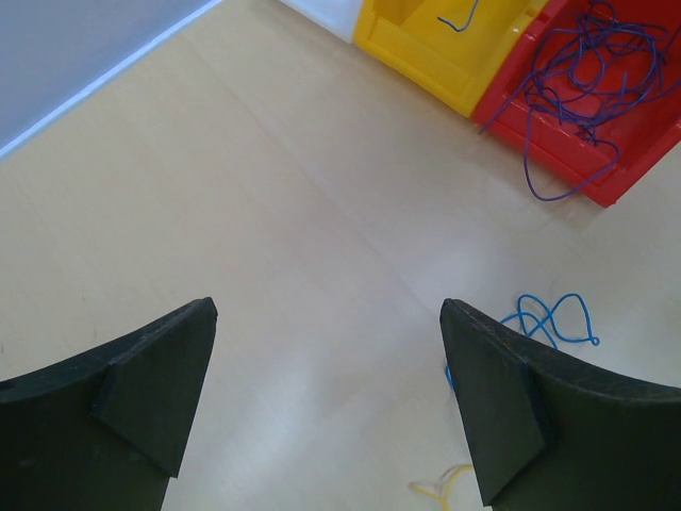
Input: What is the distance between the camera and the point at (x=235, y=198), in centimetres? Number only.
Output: 34.5
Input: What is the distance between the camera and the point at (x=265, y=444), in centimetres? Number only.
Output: 29.7
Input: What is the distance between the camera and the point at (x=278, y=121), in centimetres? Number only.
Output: 35.9
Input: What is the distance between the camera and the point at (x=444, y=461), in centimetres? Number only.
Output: 28.4
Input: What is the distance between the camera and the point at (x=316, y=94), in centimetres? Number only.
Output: 36.2
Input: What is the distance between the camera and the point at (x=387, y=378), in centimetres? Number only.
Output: 30.0
